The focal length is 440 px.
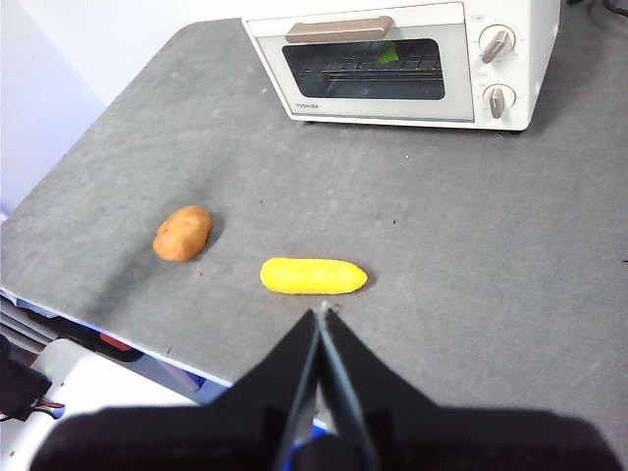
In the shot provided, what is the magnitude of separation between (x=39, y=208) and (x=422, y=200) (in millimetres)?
726

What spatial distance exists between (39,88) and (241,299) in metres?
1.321

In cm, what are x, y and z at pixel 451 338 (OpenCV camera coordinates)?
(13.3, 10.7, 45.6)

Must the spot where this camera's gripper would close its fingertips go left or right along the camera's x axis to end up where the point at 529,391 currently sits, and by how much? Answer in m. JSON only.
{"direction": "right", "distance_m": 0.189}

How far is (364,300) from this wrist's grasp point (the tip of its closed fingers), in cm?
38.7

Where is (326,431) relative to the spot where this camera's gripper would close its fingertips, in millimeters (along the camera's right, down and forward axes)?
(4, 154, 271)

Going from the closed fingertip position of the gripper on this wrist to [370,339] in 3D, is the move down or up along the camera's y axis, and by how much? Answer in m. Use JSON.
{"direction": "down", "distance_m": 0.089}

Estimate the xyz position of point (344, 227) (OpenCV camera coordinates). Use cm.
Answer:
(3.0, -0.9, 58.5)

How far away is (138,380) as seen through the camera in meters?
0.556

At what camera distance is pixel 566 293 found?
1.454ft

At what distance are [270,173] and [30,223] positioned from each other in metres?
0.486

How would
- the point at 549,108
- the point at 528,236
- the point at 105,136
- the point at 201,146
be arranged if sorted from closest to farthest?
1. the point at 528,236
2. the point at 549,108
3. the point at 201,146
4. the point at 105,136

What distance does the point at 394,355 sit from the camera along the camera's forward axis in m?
0.465

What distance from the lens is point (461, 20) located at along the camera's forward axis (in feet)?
1.521

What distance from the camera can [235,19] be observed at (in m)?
1.061

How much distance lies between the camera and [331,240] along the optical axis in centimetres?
58.0

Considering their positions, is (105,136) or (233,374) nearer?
(233,374)

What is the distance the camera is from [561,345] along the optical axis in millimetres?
417

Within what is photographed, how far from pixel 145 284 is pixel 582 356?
1.803 feet

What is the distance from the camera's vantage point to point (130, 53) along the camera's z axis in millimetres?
1347

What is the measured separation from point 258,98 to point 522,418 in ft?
2.738

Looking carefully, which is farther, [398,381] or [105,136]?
[105,136]

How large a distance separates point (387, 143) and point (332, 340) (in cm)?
57.4

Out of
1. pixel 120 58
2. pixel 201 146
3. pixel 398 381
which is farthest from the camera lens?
pixel 120 58

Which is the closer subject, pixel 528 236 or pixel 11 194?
pixel 528 236

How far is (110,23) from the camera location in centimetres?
127.7

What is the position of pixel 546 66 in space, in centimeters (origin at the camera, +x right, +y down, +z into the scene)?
(29.1, -21.8, 57.8)
